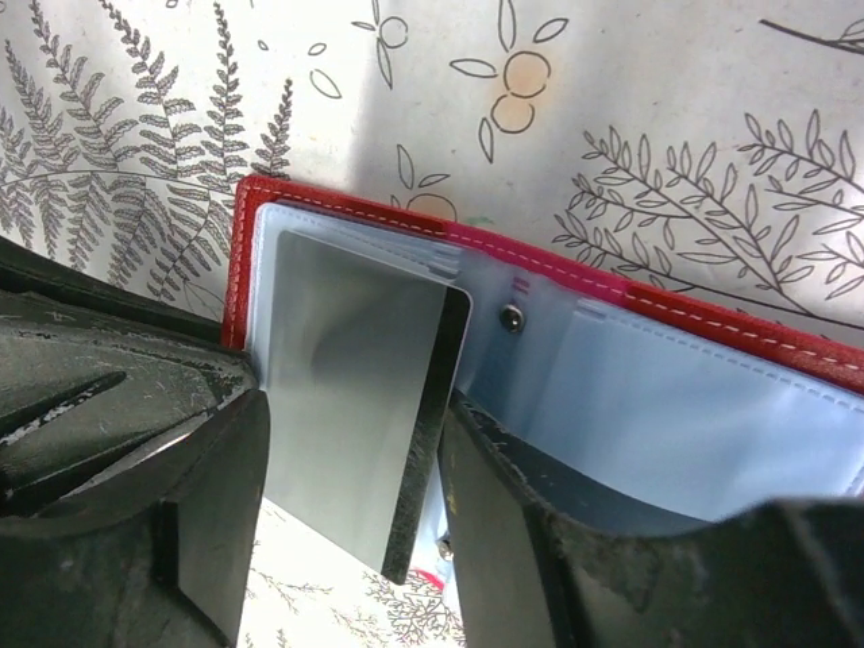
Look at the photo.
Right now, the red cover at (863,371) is 0.10 m from the gripper tips.
